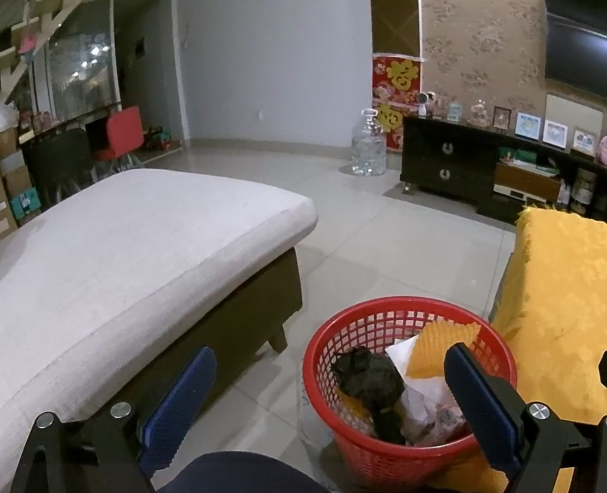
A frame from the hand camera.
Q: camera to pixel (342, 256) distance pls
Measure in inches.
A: Roughly 44.9 in.
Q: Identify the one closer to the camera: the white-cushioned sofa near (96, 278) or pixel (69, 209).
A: The closer one is the white-cushioned sofa near (96, 278).
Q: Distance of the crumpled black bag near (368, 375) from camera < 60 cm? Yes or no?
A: Yes.
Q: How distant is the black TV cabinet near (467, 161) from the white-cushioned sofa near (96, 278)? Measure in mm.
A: Just about 1505 mm.
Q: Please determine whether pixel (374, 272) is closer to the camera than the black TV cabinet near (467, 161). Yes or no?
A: Yes.
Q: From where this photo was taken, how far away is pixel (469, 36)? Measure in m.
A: 1.279 m or so.
